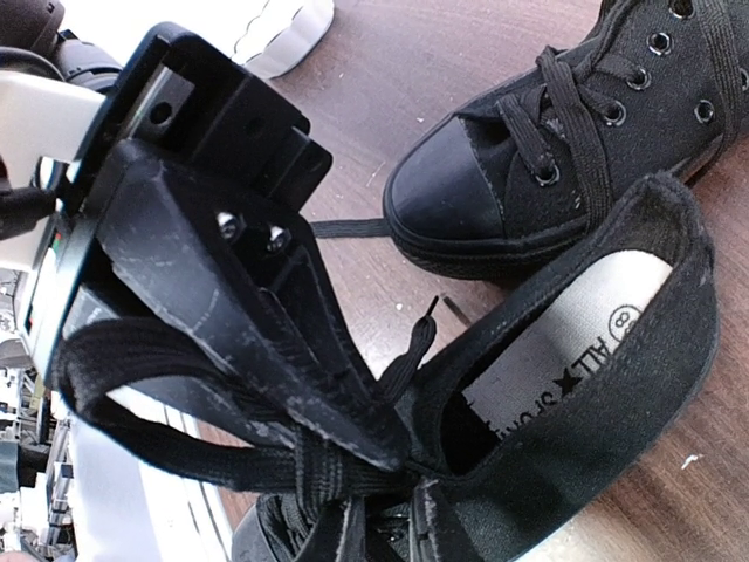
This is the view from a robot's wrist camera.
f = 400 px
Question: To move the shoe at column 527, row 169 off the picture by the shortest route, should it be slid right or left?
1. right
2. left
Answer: 1

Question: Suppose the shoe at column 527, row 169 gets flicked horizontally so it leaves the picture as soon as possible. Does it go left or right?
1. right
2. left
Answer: 1

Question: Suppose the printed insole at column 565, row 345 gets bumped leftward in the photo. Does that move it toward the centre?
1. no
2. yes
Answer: 2

